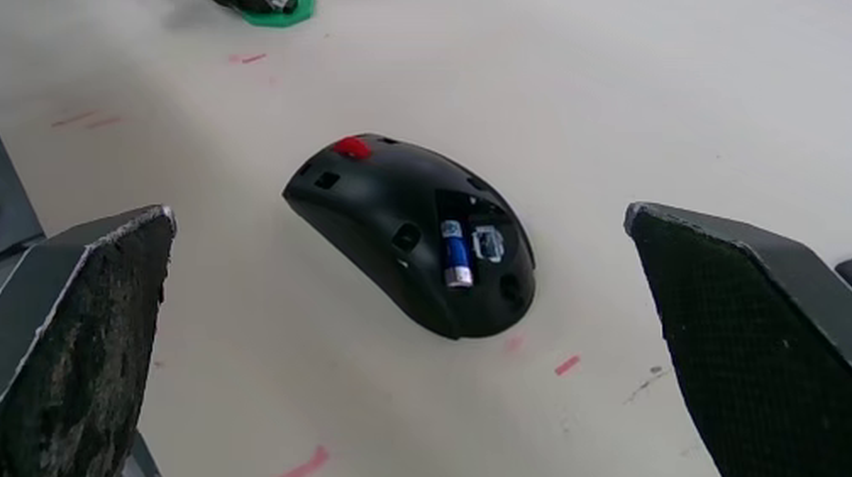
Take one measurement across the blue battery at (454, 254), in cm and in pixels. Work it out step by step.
True span ≈ 2.4 cm
Opposite edges: (449, 219), (459, 286)
Span in the image = √((459 − 449)² + (286 − 219)²) = 68 px
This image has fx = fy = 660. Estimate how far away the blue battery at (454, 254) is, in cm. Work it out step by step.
Depth = focal length × true span ÷ span in the image = 660 × 2.4 ÷ 68 = 23.3 cm
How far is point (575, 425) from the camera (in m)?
0.22
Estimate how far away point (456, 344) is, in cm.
24.4
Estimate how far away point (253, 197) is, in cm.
29.2
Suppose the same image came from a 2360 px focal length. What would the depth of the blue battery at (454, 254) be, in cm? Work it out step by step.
Depth = focal length × true span ÷ span in the image = 2360 × 2.4 ÷ 68 = 83.3 cm
